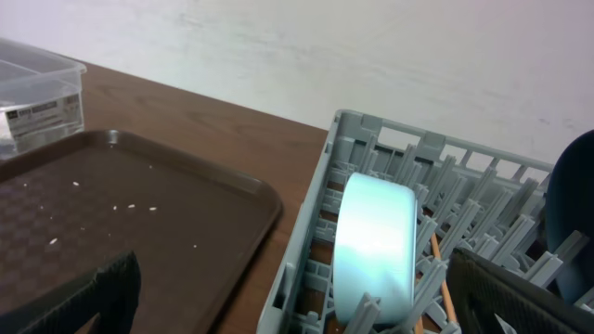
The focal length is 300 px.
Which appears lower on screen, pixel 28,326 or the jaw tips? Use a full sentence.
Pixel 28,326 is lower in the camera image.
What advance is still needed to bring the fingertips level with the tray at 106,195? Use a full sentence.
Depth-wise, along the approach, the tray at 106,195 lies in front of the fingers by 0.220 m.
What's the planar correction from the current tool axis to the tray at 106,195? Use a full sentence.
Move the gripper 0.214 m to the left and 0.100 m down.
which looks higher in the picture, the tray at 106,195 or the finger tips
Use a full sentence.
The tray at 106,195 is higher in the picture.
